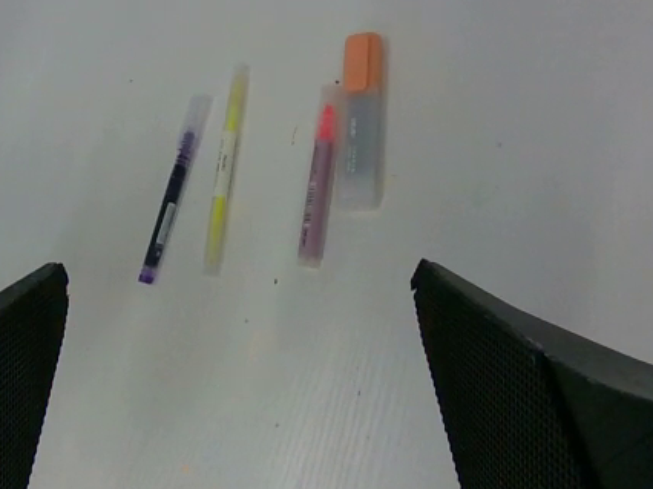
The purple pen at (322,157) lies roughly 24 centimeters from the fingertips.
Only counting the approach direction, the pale yellow pen at (241,78) is forward of the fingertip plane by 27 centimeters.
Measured from the fingertips, the orange cap at (364,48) is 27 centimeters away.
